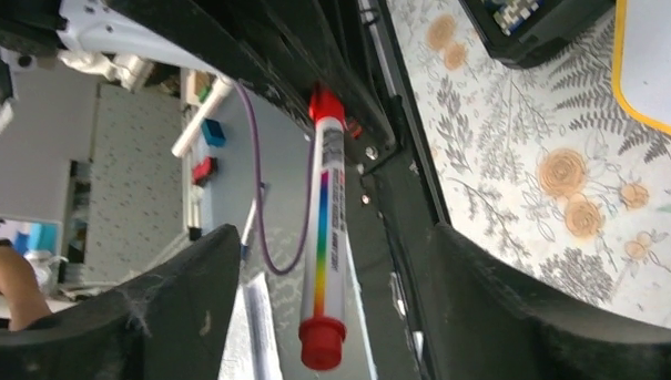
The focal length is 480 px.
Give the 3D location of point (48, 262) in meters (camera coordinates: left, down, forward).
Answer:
(1.219, 0.305, 2.035)

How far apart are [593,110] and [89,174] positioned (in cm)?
238.3

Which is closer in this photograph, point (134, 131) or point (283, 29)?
point (283, 29)

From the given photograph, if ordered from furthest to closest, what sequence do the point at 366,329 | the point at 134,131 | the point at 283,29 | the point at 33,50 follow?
the point at 134,131 → the point at 366,329 → the point at 33,50 → the point at 283,29

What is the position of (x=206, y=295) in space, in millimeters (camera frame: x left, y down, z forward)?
(30, 24, 112)

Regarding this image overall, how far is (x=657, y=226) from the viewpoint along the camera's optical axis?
1.073 feet

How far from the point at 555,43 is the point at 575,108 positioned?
0.055 m

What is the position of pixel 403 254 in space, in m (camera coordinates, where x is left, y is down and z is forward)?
(-0.070, 0.066, 0.501)

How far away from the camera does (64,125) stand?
231.3cm

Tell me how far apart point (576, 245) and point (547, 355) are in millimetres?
341

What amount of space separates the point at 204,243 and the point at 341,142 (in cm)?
6.7

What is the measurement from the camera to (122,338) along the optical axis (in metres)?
0.070

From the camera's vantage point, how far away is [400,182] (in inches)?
20.56

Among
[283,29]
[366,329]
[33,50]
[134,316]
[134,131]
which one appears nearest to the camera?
[134,316]

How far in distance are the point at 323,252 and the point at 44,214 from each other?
7.974 ft

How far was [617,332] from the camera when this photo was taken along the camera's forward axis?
0.214 ft

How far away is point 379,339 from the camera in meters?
0.505

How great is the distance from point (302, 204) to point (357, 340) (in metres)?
0.204

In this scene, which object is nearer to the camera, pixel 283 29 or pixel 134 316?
pixel 134 316

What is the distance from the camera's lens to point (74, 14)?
1.385ft

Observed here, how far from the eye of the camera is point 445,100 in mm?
495

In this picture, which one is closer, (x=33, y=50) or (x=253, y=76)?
(x=253, y=76)

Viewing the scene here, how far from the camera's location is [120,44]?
0.444 m
